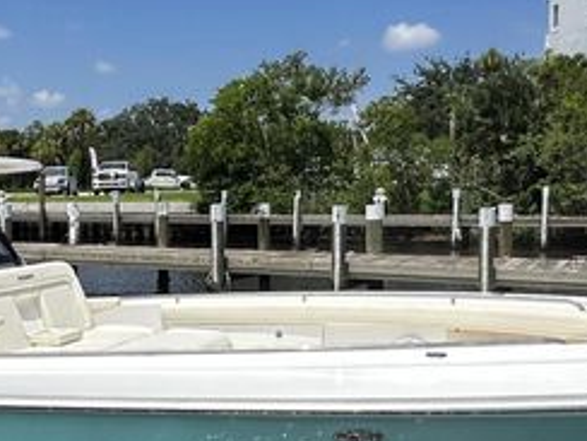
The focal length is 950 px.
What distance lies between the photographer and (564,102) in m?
32.7

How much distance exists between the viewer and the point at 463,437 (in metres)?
4.02

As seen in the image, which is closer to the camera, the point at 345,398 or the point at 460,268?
the point at 345,398

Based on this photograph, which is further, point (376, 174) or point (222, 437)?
point (376, 174)

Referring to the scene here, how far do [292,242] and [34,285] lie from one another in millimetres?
19610

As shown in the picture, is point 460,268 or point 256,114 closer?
point 460,268

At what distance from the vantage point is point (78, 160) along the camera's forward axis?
59645 millimetres

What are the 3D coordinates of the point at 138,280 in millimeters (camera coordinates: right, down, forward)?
(-3415, 1328, 20783)

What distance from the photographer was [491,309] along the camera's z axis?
6.28 meters

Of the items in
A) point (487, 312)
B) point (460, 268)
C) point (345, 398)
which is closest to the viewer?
point (345, 398)

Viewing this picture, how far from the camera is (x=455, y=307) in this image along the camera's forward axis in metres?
6.41

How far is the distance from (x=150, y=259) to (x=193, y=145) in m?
16.5

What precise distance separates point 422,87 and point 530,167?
11.3 metres

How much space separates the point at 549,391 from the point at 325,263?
1052 centimetres

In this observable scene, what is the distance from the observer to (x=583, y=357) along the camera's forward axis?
4.32 metres

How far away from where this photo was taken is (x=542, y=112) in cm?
3426

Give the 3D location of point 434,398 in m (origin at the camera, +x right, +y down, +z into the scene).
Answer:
(0.55, 0.72, 3.97)

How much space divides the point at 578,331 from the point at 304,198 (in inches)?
898

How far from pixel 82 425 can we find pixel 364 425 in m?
1.21

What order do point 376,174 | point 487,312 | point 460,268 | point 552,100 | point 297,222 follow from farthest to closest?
point 552,100 > point 376,174 > point 297,222 > point 460,268 > point 487,312

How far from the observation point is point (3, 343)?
5.17 m

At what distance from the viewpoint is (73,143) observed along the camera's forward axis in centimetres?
6556

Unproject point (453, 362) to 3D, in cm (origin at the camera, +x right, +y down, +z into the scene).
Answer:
(66, 61, 421)
